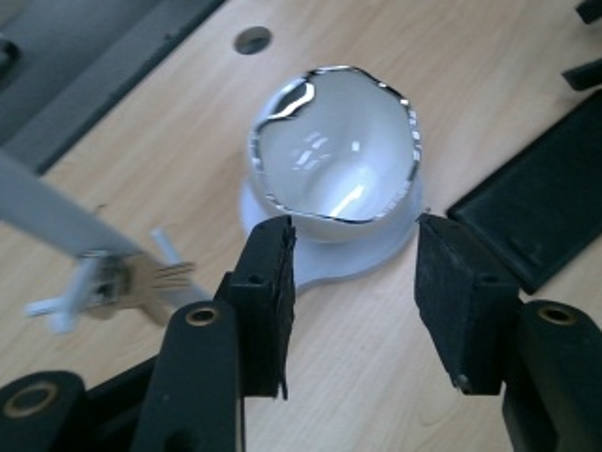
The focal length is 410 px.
distance from camera to the white bowl at (339, 155) - 14.9 in.
depth reading for point (234, 145) - 17.2 in.
point (394, 48) rearward offset from point (424, 145) - 2.4 in.
point (448, 307) camera range - 3.3 in.
point-to-point distance the white bowl at (339, 155)–point (533, 64) - 8.8 in.
point (533, 64) camera distance - 15.9 in.
point (25, 44) to point (174, 168) dist - 65.8 in.
point (25, 44) range from camera - 64.7 in.
